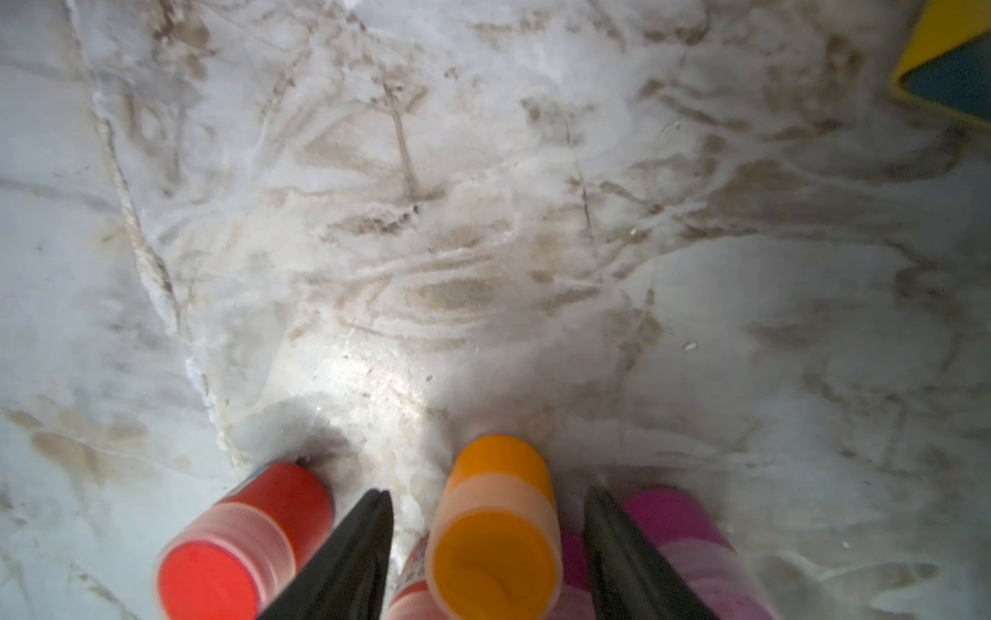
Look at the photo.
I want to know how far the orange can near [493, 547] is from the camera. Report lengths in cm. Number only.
8.1
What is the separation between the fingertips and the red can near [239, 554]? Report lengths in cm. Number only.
6.8
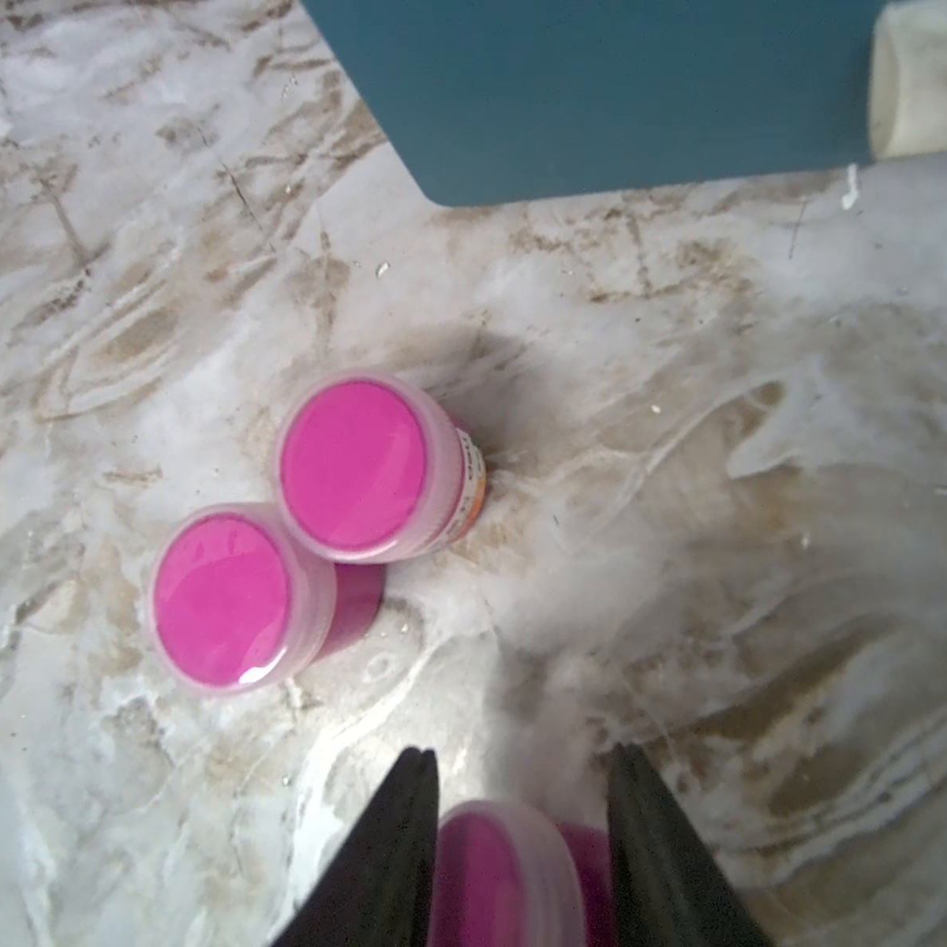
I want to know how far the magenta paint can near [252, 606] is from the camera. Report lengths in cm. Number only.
9.7
